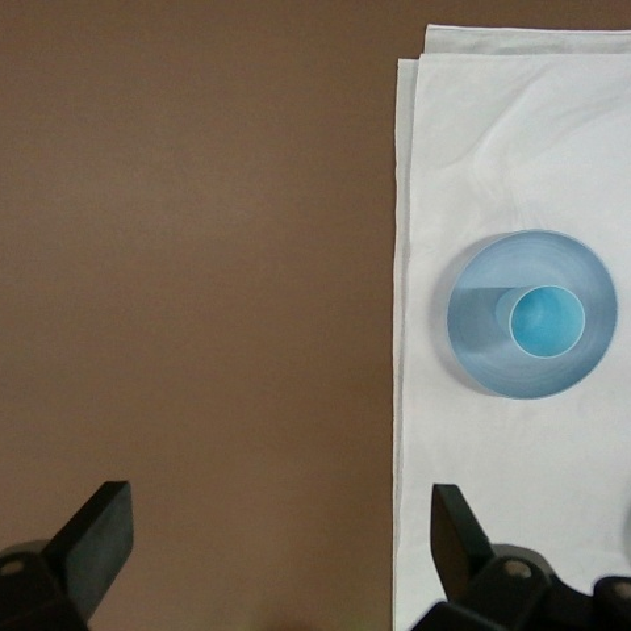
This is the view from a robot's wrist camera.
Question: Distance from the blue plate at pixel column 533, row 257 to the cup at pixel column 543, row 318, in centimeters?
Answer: It's about 7.5 centimeters.

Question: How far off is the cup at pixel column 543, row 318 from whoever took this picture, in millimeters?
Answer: Somewhere near 574 millimeters.

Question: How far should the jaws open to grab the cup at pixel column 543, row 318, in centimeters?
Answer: That'd be about 9.3 centimeters.

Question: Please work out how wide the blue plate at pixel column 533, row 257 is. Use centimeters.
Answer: I'd say 20.1 centimeters.

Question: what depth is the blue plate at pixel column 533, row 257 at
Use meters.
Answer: Roughly 0.593 meters from the viewpoint.

